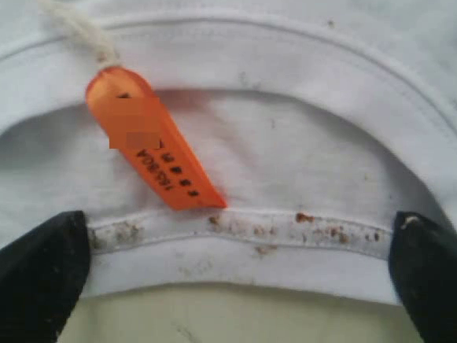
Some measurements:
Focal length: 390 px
estimated depth of the orange tag at (137, 122) - 4.0 inches
the orange tag at (137, 122) left/right of gripper - left
